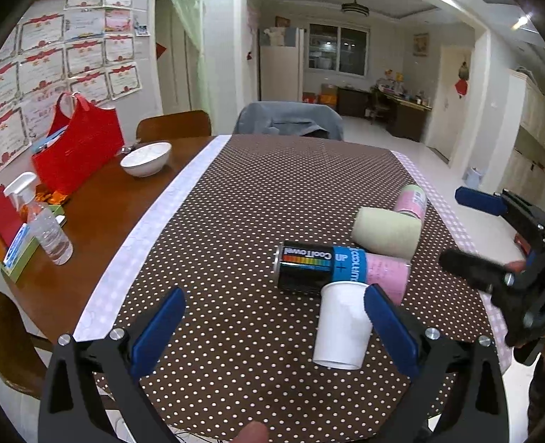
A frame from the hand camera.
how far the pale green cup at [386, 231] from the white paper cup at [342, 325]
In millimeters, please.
171 mm

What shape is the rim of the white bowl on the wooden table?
The bowl's rim is round.

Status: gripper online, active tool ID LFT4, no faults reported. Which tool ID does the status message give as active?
The active tool ID is LFT4.

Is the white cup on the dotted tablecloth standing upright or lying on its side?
The white cup is lying on its side.

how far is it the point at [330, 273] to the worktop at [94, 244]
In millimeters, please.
468 mm

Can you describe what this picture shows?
A robot hand reaches in over a table with a dark dotted cloth holding cups and cylindrical containers, with a kitchen area in the background.

